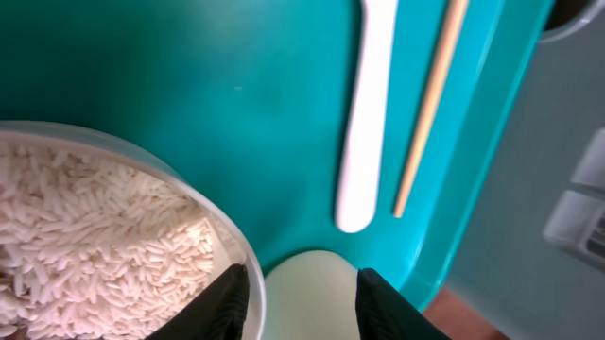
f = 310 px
To line the gripper up with the teal tray at (209, 78), it should move 0.03 m to the left and 0.05 m up.
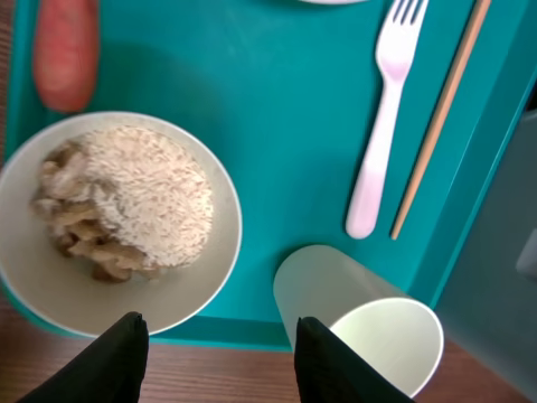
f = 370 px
To line the gripper up with the fork at (396, 44), it should move 0.10 m to the right and 0.06 m up.
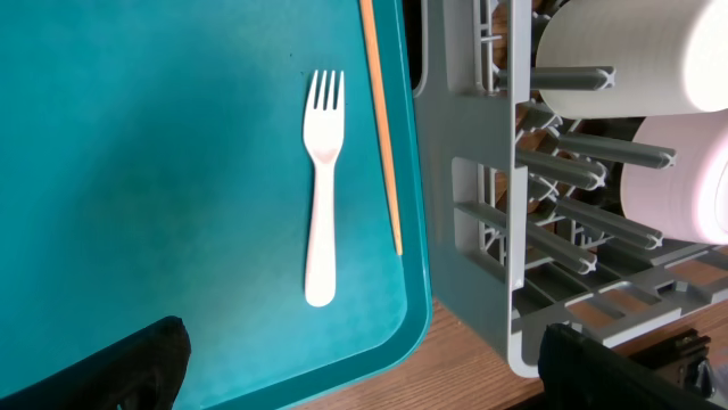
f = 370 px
To line the gripper up with the wooden chopstick at (380, 129), it should move 0.01 m to the right and 0.01 m up.
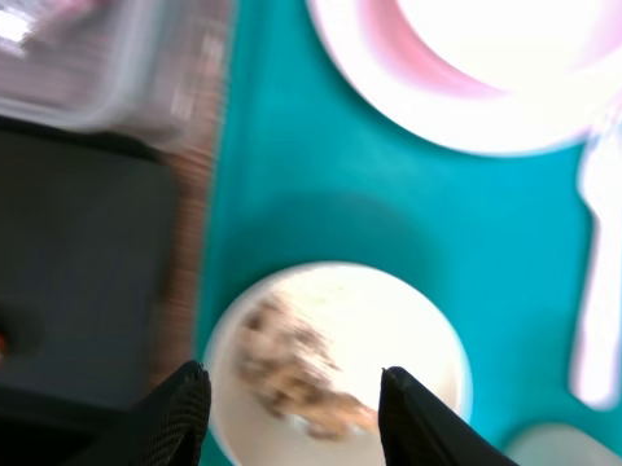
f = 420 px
To line the gripper up with the white fork at (614, 153), it should move 0.16 m to the right and 0.02 m up.
